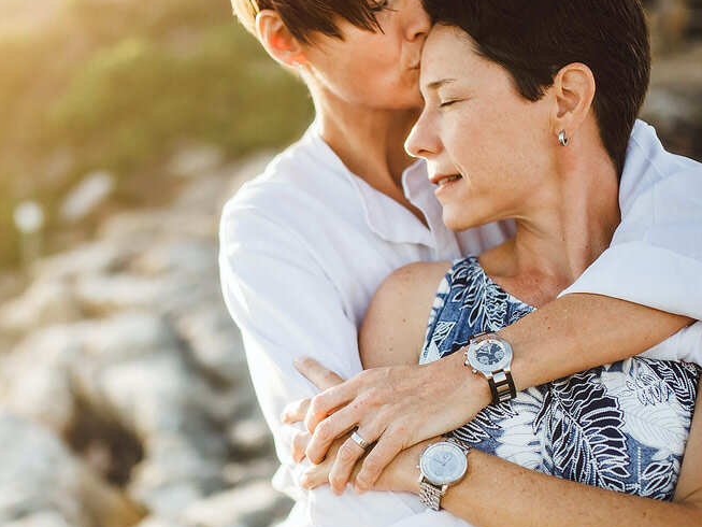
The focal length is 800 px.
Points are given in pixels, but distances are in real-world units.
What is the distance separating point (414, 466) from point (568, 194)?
0.72 m

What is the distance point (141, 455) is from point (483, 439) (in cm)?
548

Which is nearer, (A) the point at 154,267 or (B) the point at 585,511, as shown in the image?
(B) the point at 585,511

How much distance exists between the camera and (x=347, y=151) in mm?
2212

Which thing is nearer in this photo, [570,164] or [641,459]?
[641,459]

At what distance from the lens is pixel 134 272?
32.9ft

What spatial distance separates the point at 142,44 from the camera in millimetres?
19566

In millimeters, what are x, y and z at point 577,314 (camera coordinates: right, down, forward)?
(422, 98, 1557)

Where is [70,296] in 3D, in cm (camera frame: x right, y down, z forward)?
(-365, 42, 1008)

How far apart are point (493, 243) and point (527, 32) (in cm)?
62

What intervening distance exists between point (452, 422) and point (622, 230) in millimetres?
535

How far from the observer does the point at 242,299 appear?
72.3 inches

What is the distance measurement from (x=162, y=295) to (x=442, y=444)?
24.8 ft

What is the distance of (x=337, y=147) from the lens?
7.26ft

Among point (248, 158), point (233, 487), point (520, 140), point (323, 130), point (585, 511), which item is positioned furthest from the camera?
point (248, 158)

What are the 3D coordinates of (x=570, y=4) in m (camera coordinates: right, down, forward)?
(0.44, -0.52, 1.73)

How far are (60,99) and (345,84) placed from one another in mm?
19352

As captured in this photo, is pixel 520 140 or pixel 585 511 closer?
pixel 585 511

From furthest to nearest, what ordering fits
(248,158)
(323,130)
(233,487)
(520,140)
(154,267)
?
1. (248,158)
2. (154,267)
3. (233,487)
4. (323,130)
5. (520,140)

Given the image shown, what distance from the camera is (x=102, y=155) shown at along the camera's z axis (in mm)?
17261

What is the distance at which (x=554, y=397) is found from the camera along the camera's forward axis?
1.59 meters

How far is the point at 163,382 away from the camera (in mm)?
6675

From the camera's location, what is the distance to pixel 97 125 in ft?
60.0
